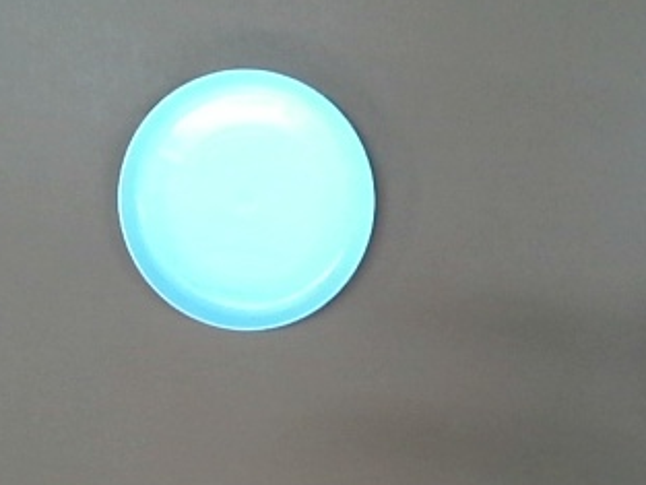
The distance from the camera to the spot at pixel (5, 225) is 607mm.
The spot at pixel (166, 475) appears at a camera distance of 622mm.
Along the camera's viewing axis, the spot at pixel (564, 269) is 600mm out.
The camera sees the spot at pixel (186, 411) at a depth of 617mm.
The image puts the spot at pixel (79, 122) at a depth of 599mm.
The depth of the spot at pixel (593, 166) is 594mm.
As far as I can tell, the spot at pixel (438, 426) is 613mm from the camera.
